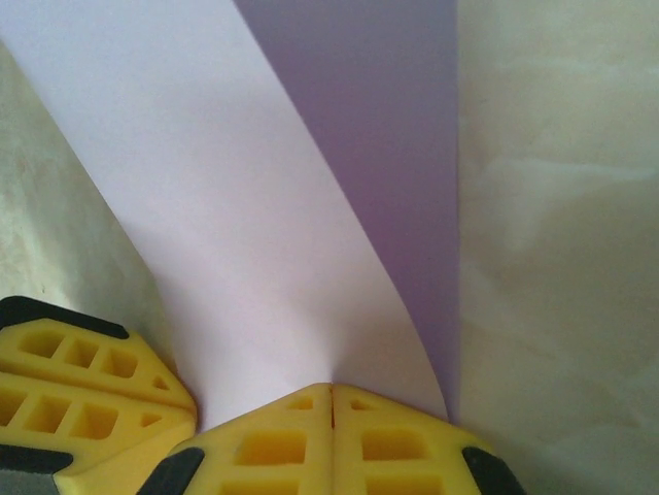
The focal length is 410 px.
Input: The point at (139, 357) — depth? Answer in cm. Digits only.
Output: 13.5
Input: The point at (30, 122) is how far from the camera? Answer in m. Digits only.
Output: 0.190
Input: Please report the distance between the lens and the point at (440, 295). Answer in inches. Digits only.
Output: 2.8
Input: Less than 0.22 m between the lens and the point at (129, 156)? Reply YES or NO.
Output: YES
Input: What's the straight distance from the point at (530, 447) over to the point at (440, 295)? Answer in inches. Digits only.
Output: 1.1
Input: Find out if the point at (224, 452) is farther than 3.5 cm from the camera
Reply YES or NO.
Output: YES
